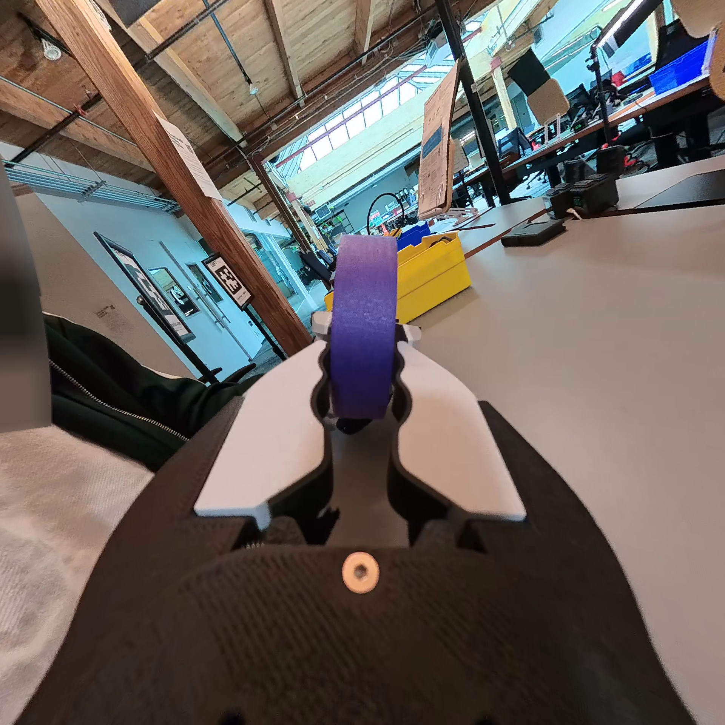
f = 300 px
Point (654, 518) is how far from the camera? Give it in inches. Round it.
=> approximately 6 inches
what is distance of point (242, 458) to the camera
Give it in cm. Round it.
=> approximately 7 centimetres
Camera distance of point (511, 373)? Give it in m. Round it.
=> approximately 0.30 metres
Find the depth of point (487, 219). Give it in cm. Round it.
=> approximately 105 centimetres
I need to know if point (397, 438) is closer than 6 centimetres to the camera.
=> no
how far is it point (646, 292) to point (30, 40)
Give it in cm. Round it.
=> approximately 446 centimetres
